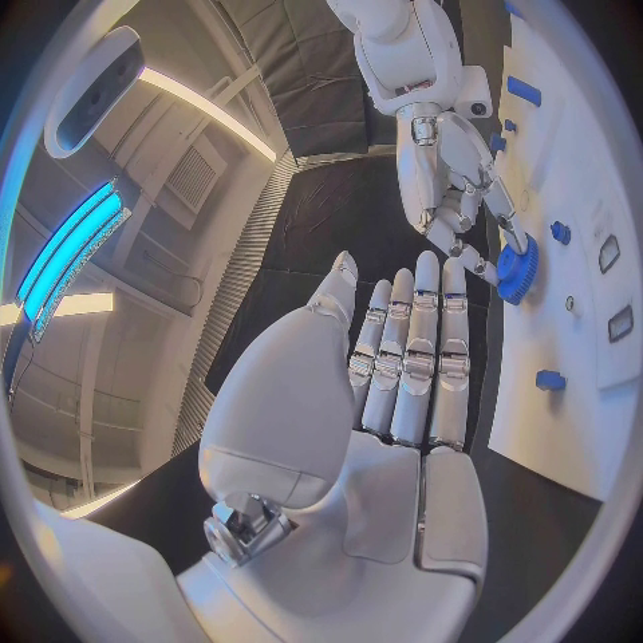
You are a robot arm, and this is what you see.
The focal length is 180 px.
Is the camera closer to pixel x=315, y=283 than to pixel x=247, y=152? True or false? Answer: true
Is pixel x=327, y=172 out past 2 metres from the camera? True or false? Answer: false
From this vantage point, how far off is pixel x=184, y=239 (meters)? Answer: 1.64 metres
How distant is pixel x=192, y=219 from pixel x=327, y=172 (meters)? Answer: 1.63 metres
